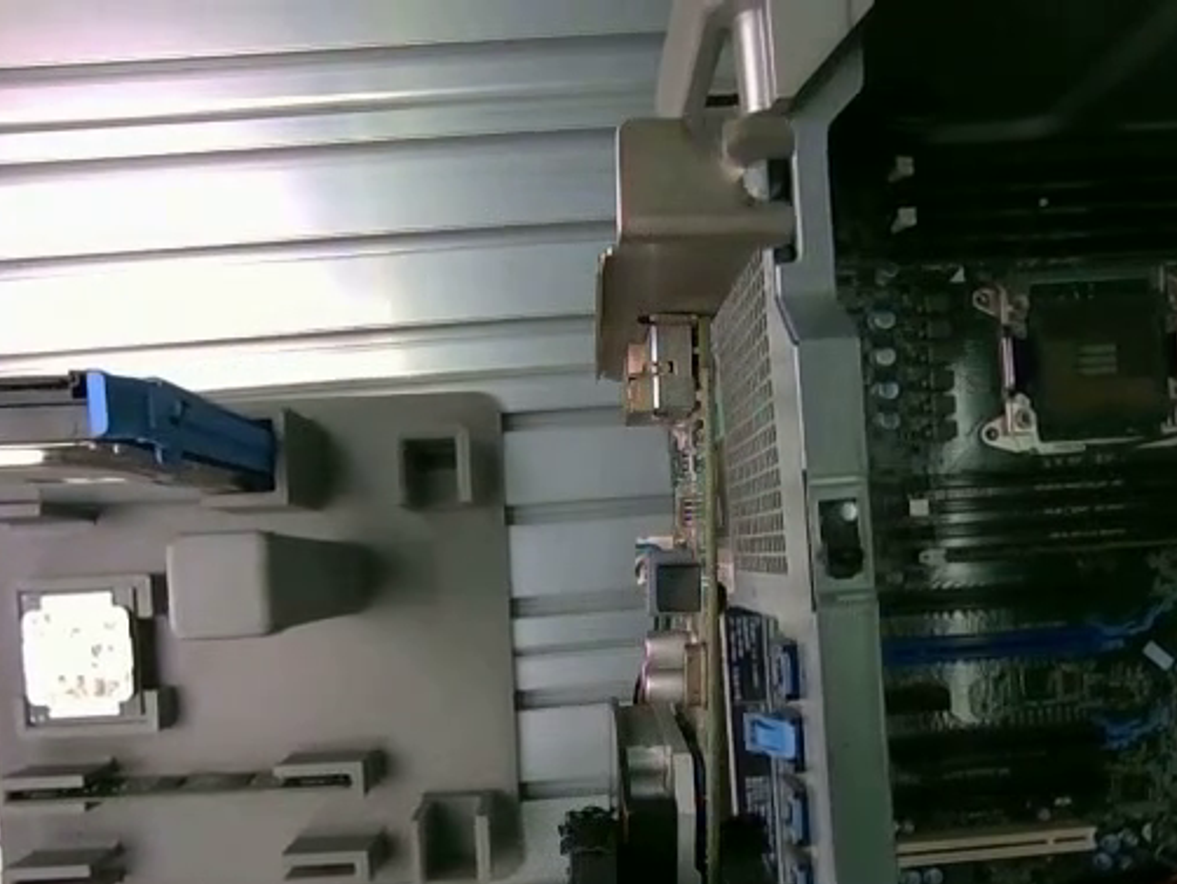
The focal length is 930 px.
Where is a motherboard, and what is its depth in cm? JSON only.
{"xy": [1114, 329], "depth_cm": 38.2}
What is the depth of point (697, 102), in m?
0.29
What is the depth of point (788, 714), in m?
0.26
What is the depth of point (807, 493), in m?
0.23
